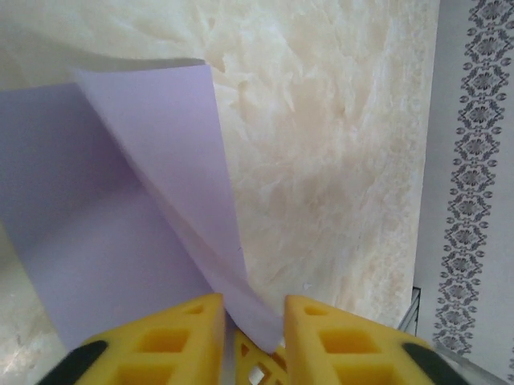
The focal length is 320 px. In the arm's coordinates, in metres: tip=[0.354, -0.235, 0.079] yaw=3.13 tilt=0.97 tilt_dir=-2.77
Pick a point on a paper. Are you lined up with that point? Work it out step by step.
Paper: at (173, 160)
Spot straight below the gripper: (129, 263)
Gap right in the picture: about 0.024 m
Gap up in the picture: about 0.042 m
Picture right, in the arm's axes = (cos(yaw), sin(yaw)) = (cos(3.13), sin(3.13)) = (-1.000, 0.012)
Picture up, in the arm's axes = (-sin(yaw), cos(yaw)) = (-0.012, -1.000)
Move = gap right * picture right + gap up * picture up = 0.024 * (-1.000, 0.012) + 0.042 * (-0.012, -1.000) = (-0.025, -0.042) m
Goal = tip + move = (0.354, -0.235) + (-0.025, -0.042) = (0.329, -0.277) m
Length of the move = sqrt((-0.025)^2 + (-0.042)^2) = 0.049 m
Lined up (within 0.02 m)? 0.049 >= 0.02, so no
